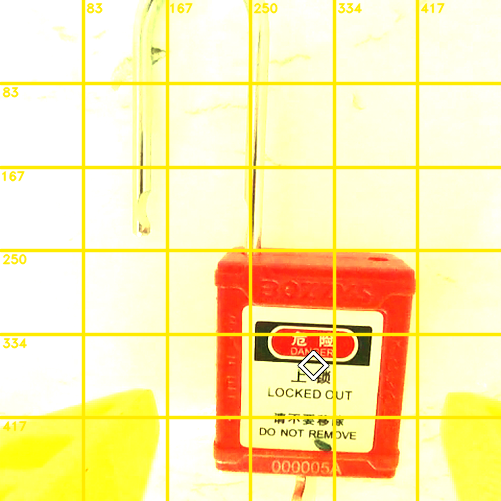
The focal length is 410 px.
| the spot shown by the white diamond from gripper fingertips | 19 mm. |
